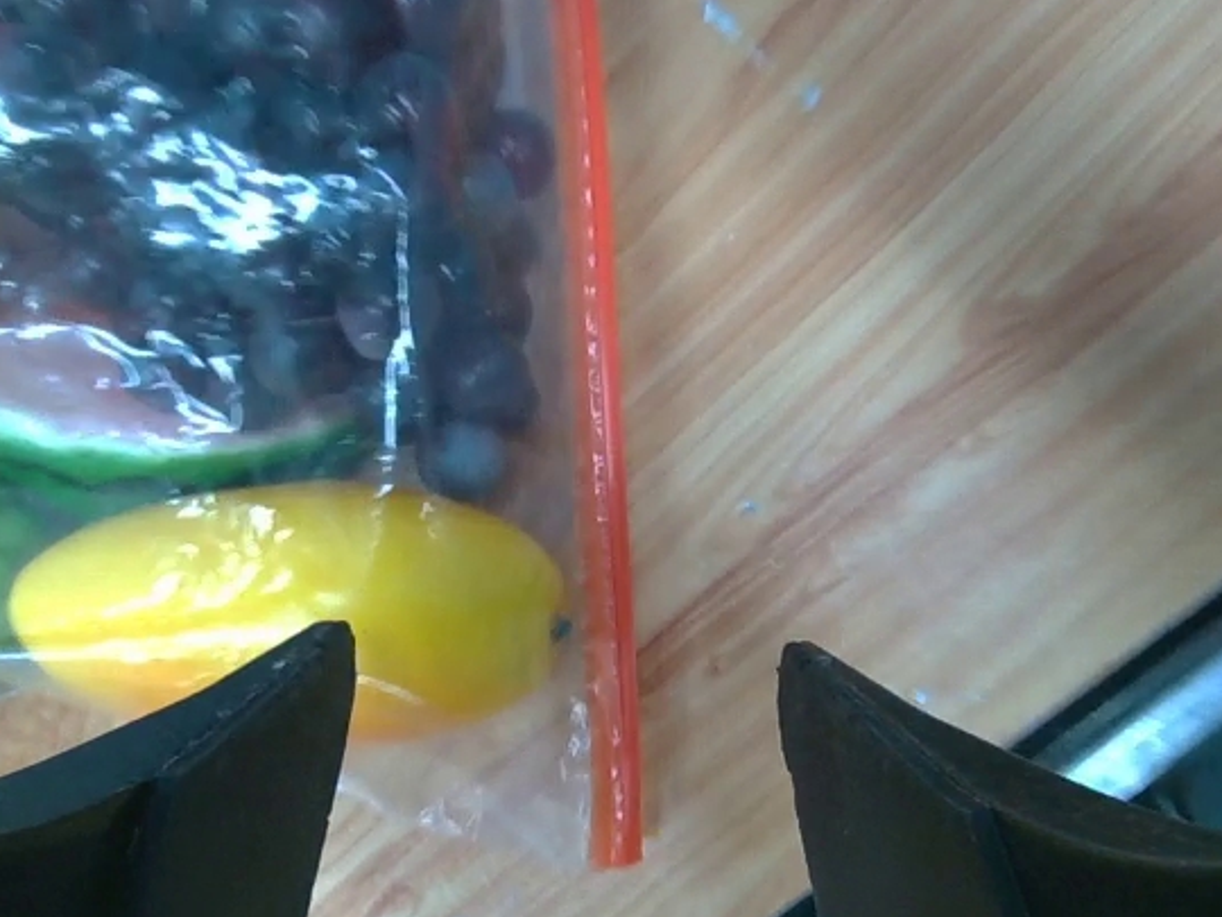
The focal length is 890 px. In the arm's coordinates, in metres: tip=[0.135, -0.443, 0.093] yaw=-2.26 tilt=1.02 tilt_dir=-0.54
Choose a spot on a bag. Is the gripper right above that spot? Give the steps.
Bag: at (225, 288)
Where the gripper would land: (634, 660)
Offset right in the picture ≈ -0.075 m
Offset up in the picture ≈ 0.073 m
Picture right, in the arm's axes = (cos(yaw), sin(yaw)) = (cos(-2.26), sin(-2.26)) = (-0.636, -0.772)
Picture up, in the arm's axes = (-sin(yaw), cos(yaw)) = (0.772, -0.636)
Move = offset right * picture right + offset up * picture up = -0.075 * (-0.636, -0.772) + 0.073 * (0.772, -0.636) = (0.104, 0.011) m
New position = tip + move = (0.135, -0.443) + (0.104, 0.011) = (0.239, -0.432) m
Length of the move = sqrt(0.104^2 + 0.011^2) = 0.105 m
Lined up (within 0.02 m)? 0.105 >= 0.02, so no
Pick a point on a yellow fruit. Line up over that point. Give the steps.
Yellow fruit: at (150, 605)
Where the gripper would land: (634, 660)
Offset right in the picture ≈ -0.088 m
Offset up in the picture ≈ 0.008 m
Picture right, in the arm's axes = (cos(yaw), sin(yaw)) = (cos(-2.26), sin(-2.26)) = (-0.636, -0.772)
Picture up, in the arm's axes = (-sin(yaw), cos(yaw)) = (0.772, -0.636)
Move = offset right * picture right + offset up * picture up = -0.088 * (-0.636, -0.772) + 0.008 * (0.772, -0.636) = (0.062, 0.063) m
New position = tip + move = (0.135, -0.443) + (0.062, 0.063) = (0.197, -0.380) m
Length of the move = sqrt(0.062^2 + 0.063^2) = 0.088 m
Lined up before moving (within 0.02 m)? 0.088 >= 0.02, so no
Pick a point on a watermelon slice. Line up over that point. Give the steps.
Watermelon slice: at (39, 397)
Where the gripper would land: (634, 660)
Offset right in the picture ≈ -0.118 m
Offset up in the picture ≈ 0.052 m
Picture right, in the arm's axes = (cos(yaw), sin(yaw)) = (cos(-2.26), sin(-2.26)) = (-0.636, -0.772)
Picture up, in the arm's axes = (-sin(yaw), cos(yaw)) = (0.772, -0.636)
Move = offset right * picture right + offset up * picture up = -0.118 * (-0.636, -0.772) + 0.052 * (0.772, -0.636) = (0.115, 0.058) m
New position = tip + move = (0.135, -0.443) + (0.115, 0.058) = (0.250, -0.385) m
Length of the move = sqrt(0.115^2 + 0.058^2) = 0.129 m
Lined up before moving (within 0.02 m)? 0.129 >= 0.02, so no
